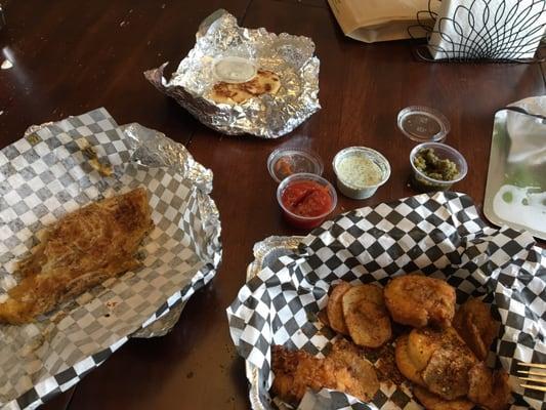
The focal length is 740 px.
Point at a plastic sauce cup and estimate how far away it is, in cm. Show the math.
Pixel: (300, 218)
Edges: (294, 173), (316, 227)
Apparent span = √((316 − 294)² + (227 − 173)²) = 58 px
True span ≈ 6.0 cm
Depth = focal length × true span / apparent span = 740 × 6.0 / 58 = 76.6 cm
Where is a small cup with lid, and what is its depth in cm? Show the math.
Pixel: (360, 171)
Edges: (334, 171), (389, 171)
Apparent span = 389 − 334 = 55 px
True span ≈ 6.2 cm
Depth = focal length × true span / apparent span = 740 × 6.2 / 55 = 83.4 cm
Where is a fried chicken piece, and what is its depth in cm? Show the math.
Pixel: (323, 372)
Edges: (273, 370), (376, 375)
Apparent span = √((376 − 273)² + (375 − 370)²) = 103 px
True span ≈ 9.1 cm
Depth = focal length × true span / apparent span = 740 × 9.1 / 103 = 65.4 cm
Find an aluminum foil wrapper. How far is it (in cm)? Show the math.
Pixel: (265, 57)
Edges: (147, 72), (317, 88)
Apparent span = √((317 − 147)² + (88 − 72)²) = 171 px
True span ≈ 21.8 cm
Depth = focal length × true span / apparent span = 740 × 21.8 / 171 = 94.3 cm
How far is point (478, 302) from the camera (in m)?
0.706
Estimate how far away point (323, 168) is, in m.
0.860
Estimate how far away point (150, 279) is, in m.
0.719
